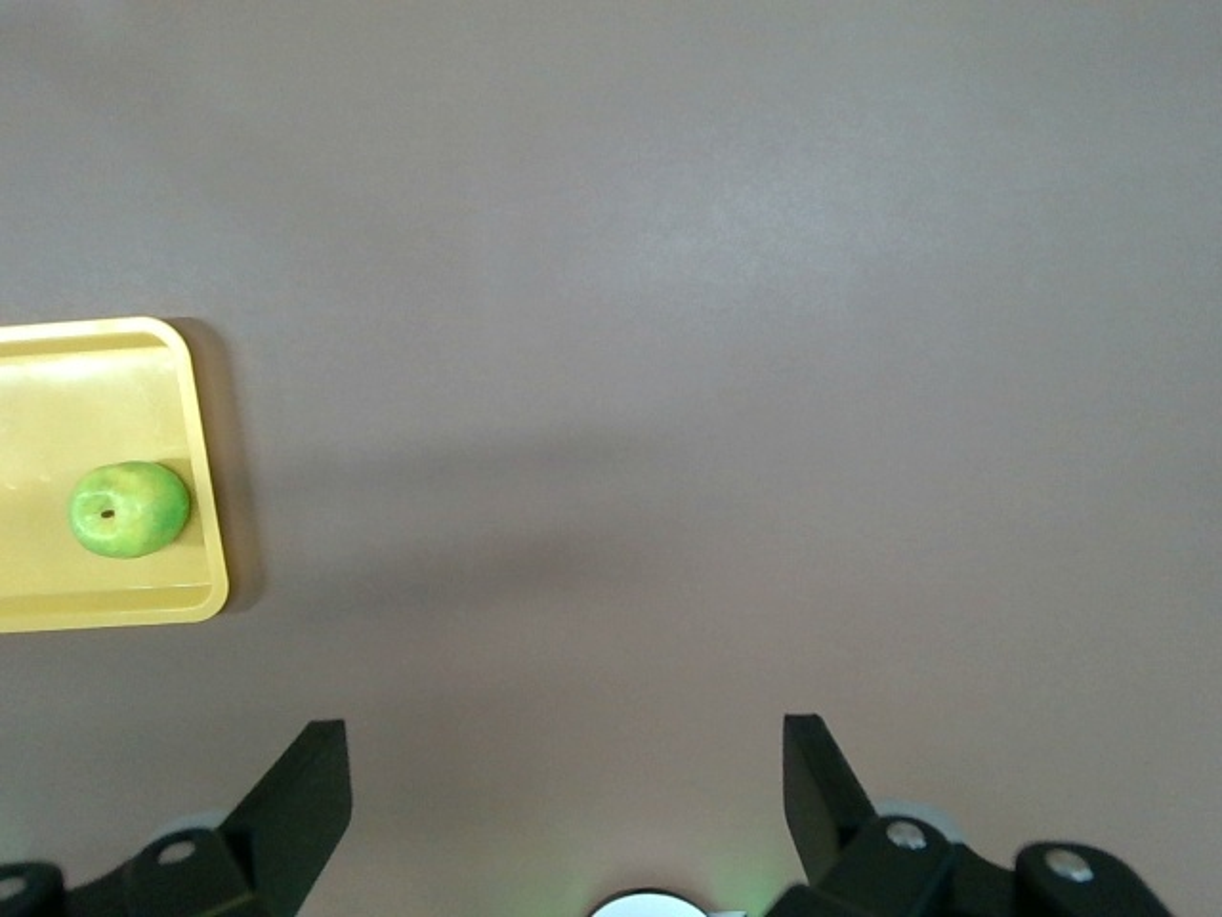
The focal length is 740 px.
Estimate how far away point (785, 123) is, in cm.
57.7
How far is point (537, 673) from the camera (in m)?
0.672
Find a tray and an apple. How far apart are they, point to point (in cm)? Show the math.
Tray: at (77, 394), depth ≈ 63.5 cm
Apple: at (130, 511), depth ≈ 58.7 cm
Gap in the image plane ≈ 12.6 cm
Depth gap = 63.5 - 58.7 = 4.8 cm
Distance = √(gap in the image plane² + depth gap²) = √(12.6² + 4.8²) = 13.5 cm
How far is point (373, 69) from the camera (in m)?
0.582
